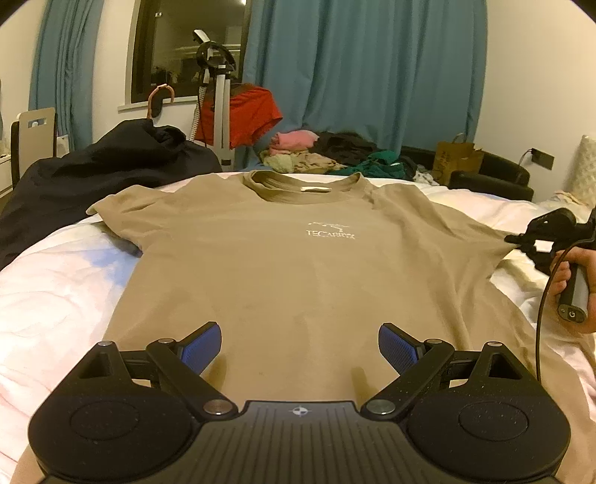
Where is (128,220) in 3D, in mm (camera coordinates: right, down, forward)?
(-228, -48, 309)

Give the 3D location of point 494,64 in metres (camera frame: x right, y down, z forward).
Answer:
(1.357, -1.376, 1.240)

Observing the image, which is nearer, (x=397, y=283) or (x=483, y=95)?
(x=397, y=283)

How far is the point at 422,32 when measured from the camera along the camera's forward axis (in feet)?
4.024

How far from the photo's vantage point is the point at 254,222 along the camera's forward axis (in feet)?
1.169

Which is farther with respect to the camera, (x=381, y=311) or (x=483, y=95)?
(x=483, y=95)

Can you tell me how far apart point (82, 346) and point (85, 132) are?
1.766 meters

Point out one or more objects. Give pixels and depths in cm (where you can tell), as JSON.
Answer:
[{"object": "pale bed", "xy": [56, 290]}, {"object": "black garment", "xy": [93, 175], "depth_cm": 36.3}, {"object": "tan T-shirt", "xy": [298, 268], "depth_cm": 28.4}]

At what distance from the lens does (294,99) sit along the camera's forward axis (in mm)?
1319

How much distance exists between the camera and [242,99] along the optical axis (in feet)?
3.448

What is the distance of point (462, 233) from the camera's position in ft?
1.220

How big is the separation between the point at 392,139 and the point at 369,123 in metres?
0.194

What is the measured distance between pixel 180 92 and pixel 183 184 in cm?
131.7

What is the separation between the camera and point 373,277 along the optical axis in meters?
0.280

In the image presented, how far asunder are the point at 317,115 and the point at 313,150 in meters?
0.287

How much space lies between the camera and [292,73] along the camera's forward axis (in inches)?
49.19

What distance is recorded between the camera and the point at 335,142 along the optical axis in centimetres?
126.9
